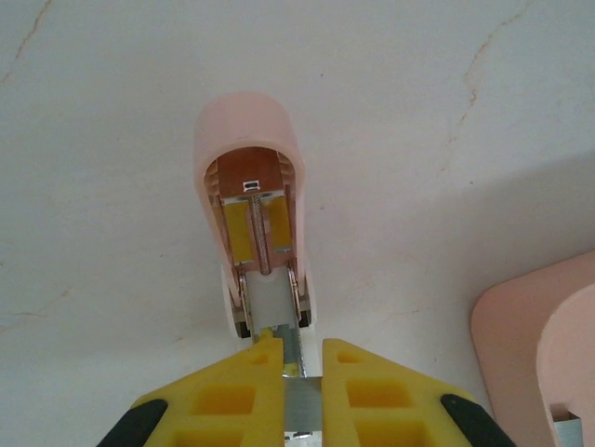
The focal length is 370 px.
Along the camera's viewing axis, the point at x=516, y=237 is 14 cm out.
In this photo, of the point at x=77, y=119 and the open stapler at x=249, y=150, the one closer to the camera is the open stapler at x=249, y=150.
Relative to the camera, the point at x=36, y=398 sits at a depth of 12 cm.
The z-distance from the camera to the point at x=257, y=280 is 11 cm.
The estimated distance from the point at x=328, y=286 to the open stapler at x=249, y=150 is 8 cm.
The distance from the camera to the point at x=238, y=281 is 11 cm.
